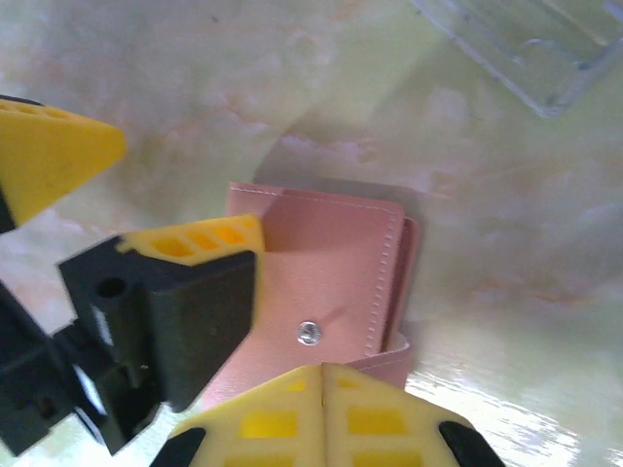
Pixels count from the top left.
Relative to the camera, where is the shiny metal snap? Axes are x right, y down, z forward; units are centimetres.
[-0.2, 3.7, 14.1]
